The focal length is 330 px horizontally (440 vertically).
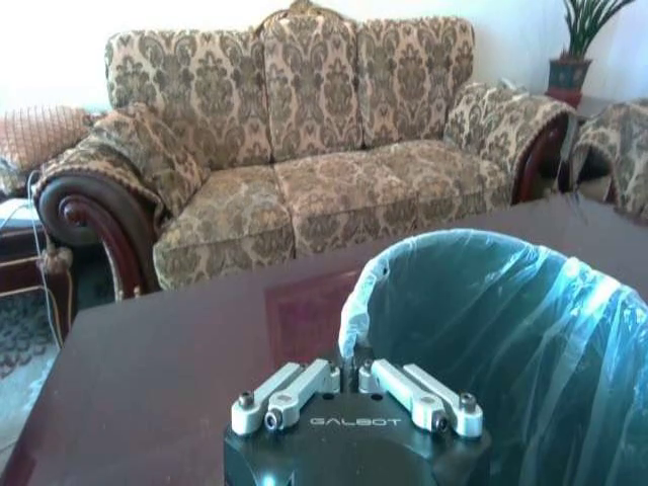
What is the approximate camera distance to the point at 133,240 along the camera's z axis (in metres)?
1.194

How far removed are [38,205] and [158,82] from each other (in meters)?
0.680

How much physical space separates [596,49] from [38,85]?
3752mm

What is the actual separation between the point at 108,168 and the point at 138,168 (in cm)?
11.3

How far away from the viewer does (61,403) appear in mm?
609

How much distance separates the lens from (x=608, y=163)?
4.663 feet

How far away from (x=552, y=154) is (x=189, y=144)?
180.4 centimetres

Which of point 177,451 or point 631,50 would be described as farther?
point 631,50

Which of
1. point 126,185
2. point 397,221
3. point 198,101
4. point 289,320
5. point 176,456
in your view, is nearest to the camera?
point 176,456

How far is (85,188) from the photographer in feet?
3.618

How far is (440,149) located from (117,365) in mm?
1625

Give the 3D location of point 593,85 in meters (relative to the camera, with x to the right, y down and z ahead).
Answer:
(2.170, -0.981, 2.677)

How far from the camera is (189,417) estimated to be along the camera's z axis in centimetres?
56.9

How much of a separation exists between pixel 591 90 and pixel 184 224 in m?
3.198

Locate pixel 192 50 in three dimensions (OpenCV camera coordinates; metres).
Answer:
(-0.654, -0.705, 1.575)

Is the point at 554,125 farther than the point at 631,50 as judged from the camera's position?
No

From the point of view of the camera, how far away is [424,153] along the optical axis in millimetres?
1750

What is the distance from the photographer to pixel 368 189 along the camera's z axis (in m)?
1.405

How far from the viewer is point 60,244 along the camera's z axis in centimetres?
117.4

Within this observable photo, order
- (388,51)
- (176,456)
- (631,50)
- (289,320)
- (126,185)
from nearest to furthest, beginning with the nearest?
(176,456), (289,320), (126,185), (388,51), (631,50)

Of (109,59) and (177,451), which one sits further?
(109,59)

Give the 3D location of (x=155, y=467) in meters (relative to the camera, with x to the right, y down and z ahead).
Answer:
(-0.268, 0.257, 0.503)

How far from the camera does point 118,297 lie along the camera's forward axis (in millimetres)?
1241
